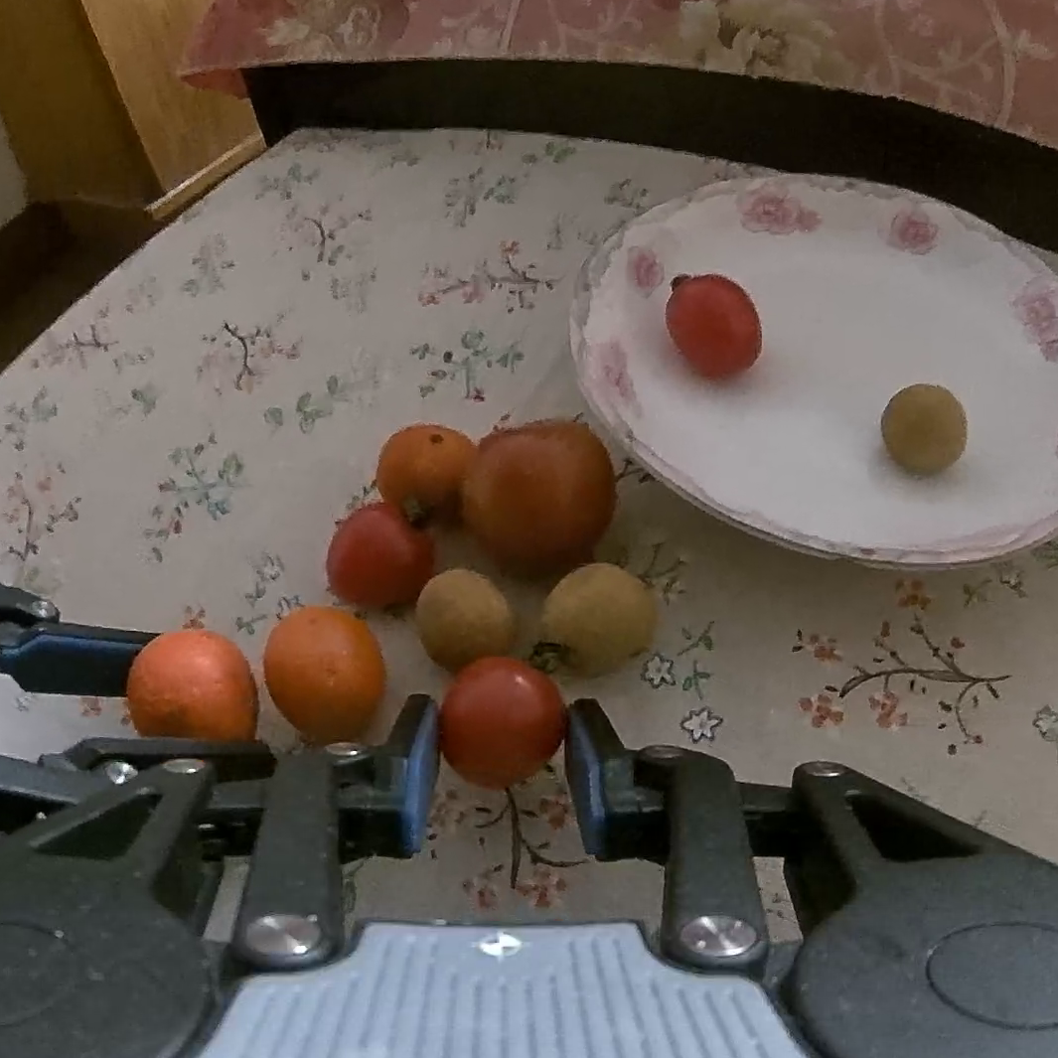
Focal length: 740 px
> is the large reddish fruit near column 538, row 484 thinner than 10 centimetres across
yes
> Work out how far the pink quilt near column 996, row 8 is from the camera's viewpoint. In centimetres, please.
approx. 19.1 centimetres
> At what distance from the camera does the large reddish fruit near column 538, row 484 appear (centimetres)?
approx. 18.8 centimetres
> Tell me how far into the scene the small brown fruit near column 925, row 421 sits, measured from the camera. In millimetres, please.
approx. 186 millimetres
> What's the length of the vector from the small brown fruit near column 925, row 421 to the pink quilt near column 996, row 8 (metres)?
approx. 0.203 metres
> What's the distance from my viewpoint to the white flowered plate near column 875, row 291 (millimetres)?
approx. 243 millimetres
